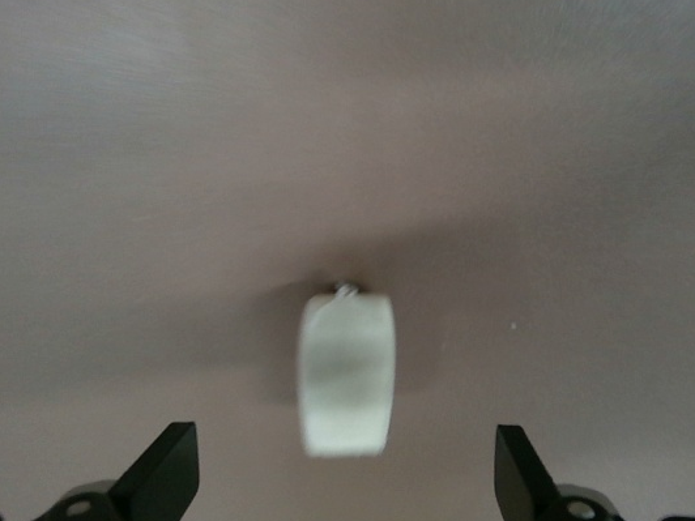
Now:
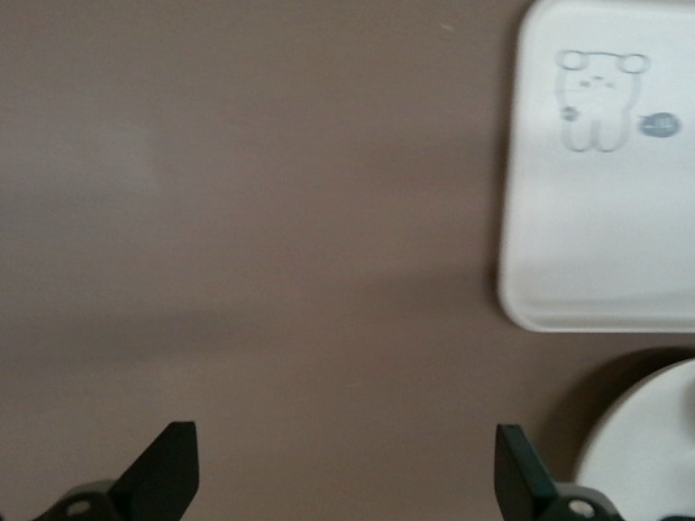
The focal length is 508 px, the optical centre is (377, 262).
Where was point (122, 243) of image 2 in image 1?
[139, 117]
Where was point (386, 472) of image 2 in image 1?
[552, 435]
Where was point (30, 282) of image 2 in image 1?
[3, 193]
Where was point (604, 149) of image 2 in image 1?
out of view
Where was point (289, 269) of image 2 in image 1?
[420, 147]
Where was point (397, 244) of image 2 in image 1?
[604, 94]
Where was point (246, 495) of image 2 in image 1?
[359, 472]
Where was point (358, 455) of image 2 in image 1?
[516, 416]
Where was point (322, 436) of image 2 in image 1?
[465, 395]
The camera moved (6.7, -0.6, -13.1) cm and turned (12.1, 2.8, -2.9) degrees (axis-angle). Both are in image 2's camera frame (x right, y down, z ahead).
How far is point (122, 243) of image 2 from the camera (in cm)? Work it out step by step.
Match in image 1: (139, 117)
Lens distortion: small
With the camera's turn undone = (139, 117) rotated by (-12.1, -2.8, 2.9) degrees = (123, 214)
Disparity in y = 214 - 243 = -29 px
Pixels from centre = 214 - 262 = -48 px
Depth = (focal length * move down - pixels from centre * move ahead) / disparity = (508 * (-0.6) - (-48) * (-13.1)) / (-29) = (-304.8 - 628.8) / (-29) = -933.6 / (-29) = 32.2 cm
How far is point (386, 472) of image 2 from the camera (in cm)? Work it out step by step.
Match in image 1: (552, 435)
Lens distortion: small
With the camera's turn undone = (552, 435) rotated by (-12.1, -2.8, 2.9) degrees = (529, 571)
Disparity in x = 529 - 386 = 143 px
Pixels from centre = 529 - 377 = 152 px
Depth = (focal length * move right - pixels from centre * move ahead) / disparity = (508 * 6.7 - 152 * (-13.1)) / 143 = (3403.6 - (-1991.2)) / 143 = 5394.8 / 143 = 37.7 cm
